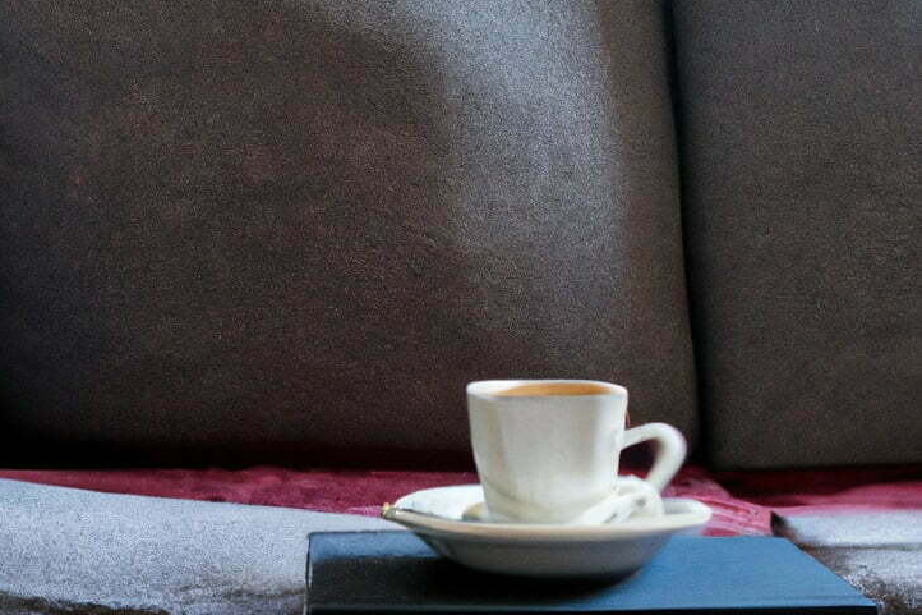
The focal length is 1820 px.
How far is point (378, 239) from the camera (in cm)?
113.1
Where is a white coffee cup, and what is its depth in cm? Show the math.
Position in the image: (562, 451)
Edge pixels: (473, 434), (677, 472)
Span in the image = √((677 - 473)² + (472 - 434)²) = 208 px
Actual span ≈ 8.8 cm
Depth = focal length × actual span / span in the image = 1820 × 8.8 / 208 = 77.0 cm
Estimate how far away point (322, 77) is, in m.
1.136
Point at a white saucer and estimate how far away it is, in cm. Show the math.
Position in the image: (539, 538)
Edge pixels: (383, 515), (697, 533)
Span in the image = √((697 - 383)² + (533 - 515)²) = 315 px
Actual span ≈ 12.7 cm
Depth = focal length × actual span / span in the image = 1820 × 12.7 / 315 = 73.4 cm
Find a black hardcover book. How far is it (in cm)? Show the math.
Position in the image: (588, 614)
Edge pixels: (312, 593), (874, 604)
Span in the image = √((874 - 312)² + (604 - 593)²) = 562 px
Actual span ≈ 22.7 cm
Depth = focal length × actual span / span in the image = 1820 × 22.7 / 562 = 73.5 cm
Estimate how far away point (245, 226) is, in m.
1.130
